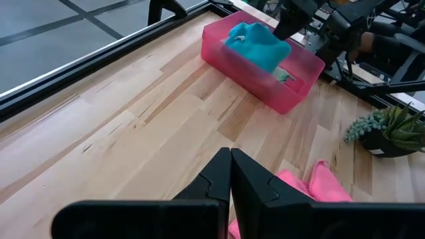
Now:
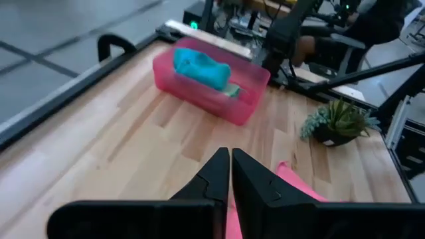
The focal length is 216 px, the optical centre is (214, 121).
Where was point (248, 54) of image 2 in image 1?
[301, 40]
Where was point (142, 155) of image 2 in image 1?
[178, 123]
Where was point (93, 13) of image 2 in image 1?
out of view
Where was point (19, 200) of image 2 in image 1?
[62, 141]
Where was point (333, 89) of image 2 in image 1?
[391, 94]
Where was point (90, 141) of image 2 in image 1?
[131, 99]
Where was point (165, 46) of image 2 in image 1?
[217, 17]
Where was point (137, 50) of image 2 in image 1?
[186, 17]
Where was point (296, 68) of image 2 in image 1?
[353, 64]
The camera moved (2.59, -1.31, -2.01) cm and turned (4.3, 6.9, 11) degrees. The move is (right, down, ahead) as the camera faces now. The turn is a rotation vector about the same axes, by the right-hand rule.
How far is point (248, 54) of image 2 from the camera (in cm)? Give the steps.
Same point in image 1: (301, 40)
Lens distortion: small
Without the rotation = (301, 40) rotated by (-4.3, -6.9, -11) degrees = (256, 49)
Shift in x = 256 - 248 = 8 px, too small to triangulate
Depth by eye ~ 76.2 cm
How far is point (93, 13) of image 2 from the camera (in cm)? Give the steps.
Same point in image 1: out of view, so can't triangulate
Depth by eye ~ 261.5 cm
